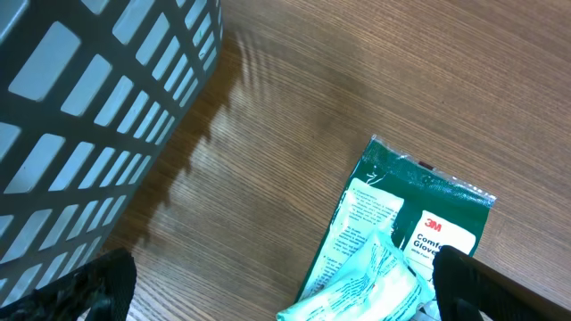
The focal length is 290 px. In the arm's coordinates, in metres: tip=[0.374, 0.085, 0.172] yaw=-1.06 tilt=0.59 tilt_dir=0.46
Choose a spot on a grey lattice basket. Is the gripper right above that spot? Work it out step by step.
Grey lattice basket: pixel (108, 61)
Spot straight below the gripper: (278, 222)
Offset right in the picture ~ -0.074 m
Offset up in the picture ~ 0.078 m
Picture right, in the arm's axes = (cos(yaw), sin(yaw)) = (cos(-1.06), sin(-1.06)) = (0.489, -0.872)
Picture up, in the arm's axes = (-sin(yaw), cos(yaw)) = (0.872, 0.489)
Move = offset right * picture right + offset up * picture up = -0.074 * (0.489, -0.872) + 0.078 * (0.872, 0.489) = (0.032, 0.103) m
Goal = tip + move = (0.374, 0.085) + (0.032, 0.103) = (0.406, 0.188) m
Distance to move = sqrt(0.032**2 + 0.103**2) = 0.108 m
Lined up (within 0.02 m)? 0.108 >= 0.02, so no
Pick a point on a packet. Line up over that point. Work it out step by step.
Packet: pixel (376, 290)
Spot straight below the gripper: (278, 222)
Offset right in the picture ~ 0.077 m
Offset up in the picture ~ -0.049 m
Picture right, in the arm's axes = (cos(yaw), sin(yaw)) = (cos(-1.06), sin(-1.06)) = (0.489, -0.872)
Picture up, in the arm's axes = (-sin(yaw), cos(yaw)) = (0.872, 0.489)
Move = offset right * picture right + offset up * picture up = 0.077 * (0.489, -0.872) + (-0.049) * (0.872, 0.489) = (-0.005, -0.091) m
Goal = tip + move = (0.374, 0.085) + (-0.005, -0.091) = (0.369, -0.006) m
Distance to move = sqrt((-0.005)**2 + (-0.091)**2) = 0.091 m
Lined up before moving (within 0.02 m)? 0.091 >= 0.02, so no
